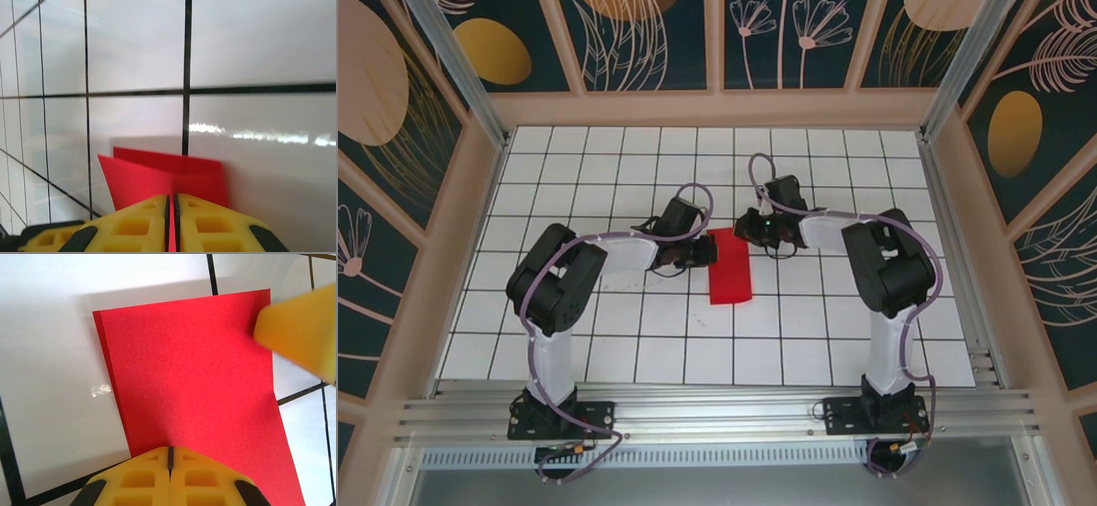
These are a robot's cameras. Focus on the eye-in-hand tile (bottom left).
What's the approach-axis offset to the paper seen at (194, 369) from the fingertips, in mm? Roughly 19mm
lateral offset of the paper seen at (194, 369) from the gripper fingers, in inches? 0.4in right
